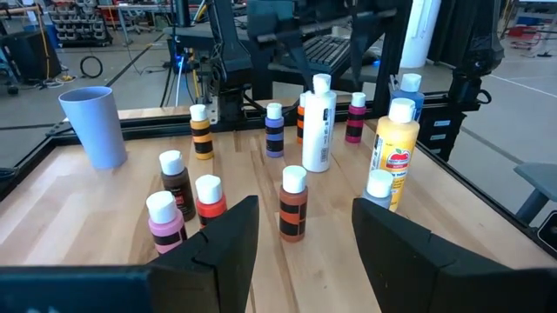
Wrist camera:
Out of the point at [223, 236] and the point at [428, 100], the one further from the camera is the point at [428, 100].
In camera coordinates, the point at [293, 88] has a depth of 37.3 inches.
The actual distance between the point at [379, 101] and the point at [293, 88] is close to 13.7 inches.
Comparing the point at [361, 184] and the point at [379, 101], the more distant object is the point at [379, 101].
